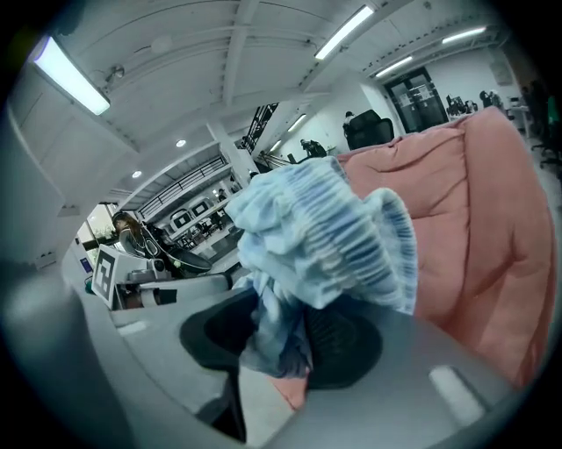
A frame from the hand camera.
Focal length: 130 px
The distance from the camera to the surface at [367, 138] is 1.1 metres.
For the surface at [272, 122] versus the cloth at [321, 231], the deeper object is the surface at [272, 122].
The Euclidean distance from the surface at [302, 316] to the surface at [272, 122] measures 5.4 metres.
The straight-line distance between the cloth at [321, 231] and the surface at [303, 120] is 5.7 metres.
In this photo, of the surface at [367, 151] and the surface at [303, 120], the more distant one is the surface at [303, 120].
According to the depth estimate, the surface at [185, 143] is 2.3 metres from the camera.
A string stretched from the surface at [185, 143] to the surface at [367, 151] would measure 3.5 metres.
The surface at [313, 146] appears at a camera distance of 3.5 metres.
